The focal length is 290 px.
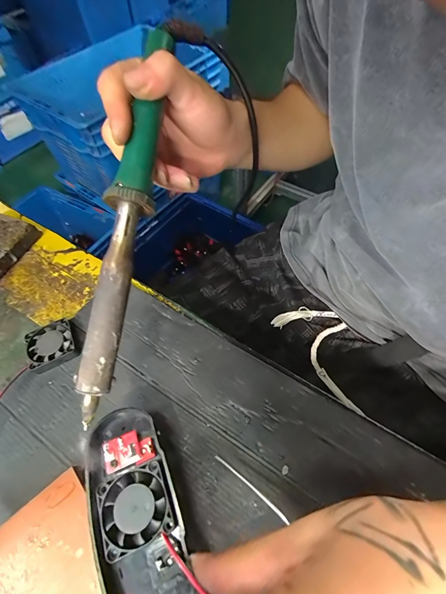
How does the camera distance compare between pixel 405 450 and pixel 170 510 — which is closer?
pixel 170 510

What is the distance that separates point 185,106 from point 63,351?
22.3cm

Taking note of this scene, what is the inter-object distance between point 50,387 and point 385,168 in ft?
1.088

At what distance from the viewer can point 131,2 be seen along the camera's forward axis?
166.6 centimetres

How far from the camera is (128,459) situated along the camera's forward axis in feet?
0.627

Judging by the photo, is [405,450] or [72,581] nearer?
[72,581]

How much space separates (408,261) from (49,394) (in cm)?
34.4

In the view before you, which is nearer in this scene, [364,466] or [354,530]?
[354,530]

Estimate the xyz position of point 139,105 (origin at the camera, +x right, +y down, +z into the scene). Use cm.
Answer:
(-5.5, -12.6, 19.1)

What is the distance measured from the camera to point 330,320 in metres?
0.375

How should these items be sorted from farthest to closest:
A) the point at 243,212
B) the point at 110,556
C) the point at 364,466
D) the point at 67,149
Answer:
the point at 243,212, the point at 67,149, the point at 364,466, the point at 110,556

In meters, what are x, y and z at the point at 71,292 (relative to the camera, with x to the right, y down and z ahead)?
(-0.159, -0.005, 0.304)

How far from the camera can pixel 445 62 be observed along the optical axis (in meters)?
0.176

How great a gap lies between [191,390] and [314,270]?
9.60 inches

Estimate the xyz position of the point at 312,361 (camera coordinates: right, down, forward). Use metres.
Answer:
(0.107, 0.077, 0.346)

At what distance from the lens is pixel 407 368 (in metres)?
0.321

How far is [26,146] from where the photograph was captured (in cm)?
164.3

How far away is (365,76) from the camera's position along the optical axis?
214 mm

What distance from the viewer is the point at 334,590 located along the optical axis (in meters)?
0.087

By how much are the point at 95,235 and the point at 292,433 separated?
3.605 feet

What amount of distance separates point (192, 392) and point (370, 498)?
0.148 metres

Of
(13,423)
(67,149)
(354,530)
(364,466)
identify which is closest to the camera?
(354,530)

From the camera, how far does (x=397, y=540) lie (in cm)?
10.0
